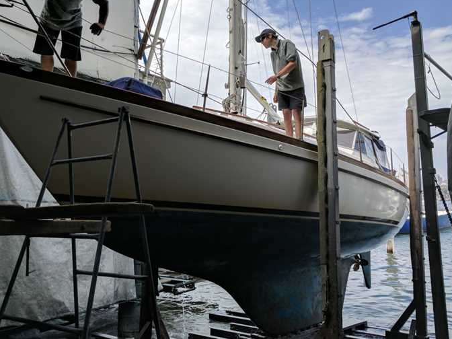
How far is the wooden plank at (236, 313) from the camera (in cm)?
641.4
